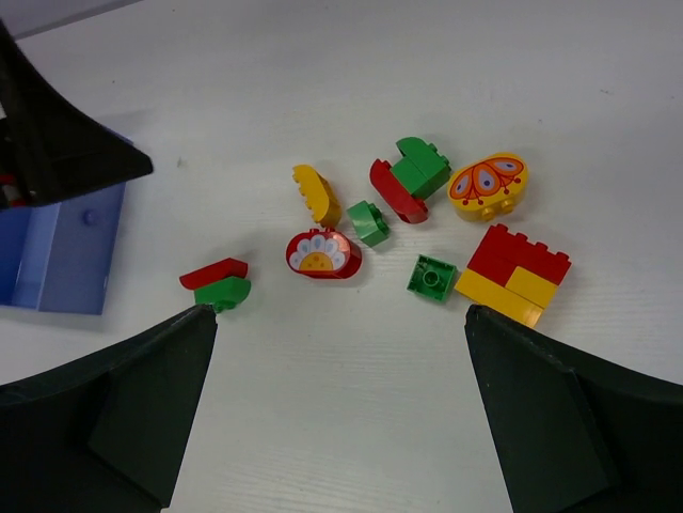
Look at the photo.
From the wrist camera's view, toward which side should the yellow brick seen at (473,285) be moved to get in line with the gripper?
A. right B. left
B.
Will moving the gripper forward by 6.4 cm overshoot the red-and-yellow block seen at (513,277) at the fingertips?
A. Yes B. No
B.
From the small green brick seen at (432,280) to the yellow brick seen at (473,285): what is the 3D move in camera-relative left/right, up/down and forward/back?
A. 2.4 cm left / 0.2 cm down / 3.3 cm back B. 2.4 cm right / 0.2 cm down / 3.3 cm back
B.
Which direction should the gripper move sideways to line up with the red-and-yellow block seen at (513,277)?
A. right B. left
A.
